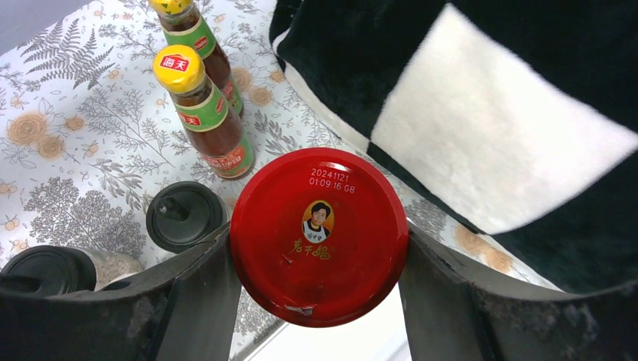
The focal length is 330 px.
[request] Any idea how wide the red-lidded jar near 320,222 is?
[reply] ~6 cm.
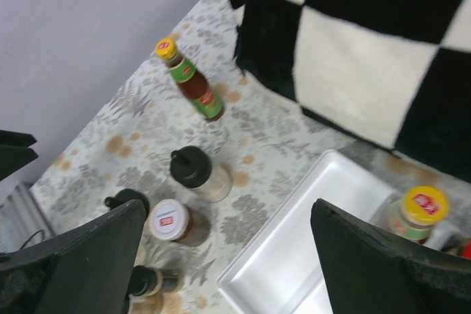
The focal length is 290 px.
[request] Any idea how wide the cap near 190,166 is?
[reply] ~6 cm.
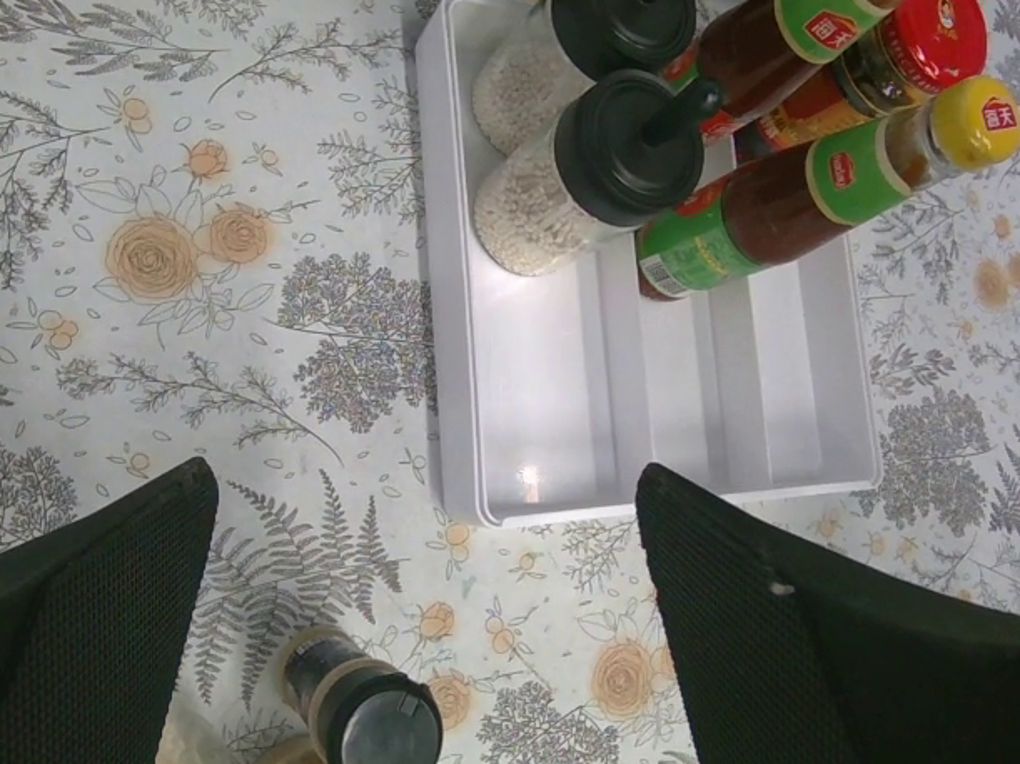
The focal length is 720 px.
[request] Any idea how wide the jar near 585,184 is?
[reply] ~6 cm.
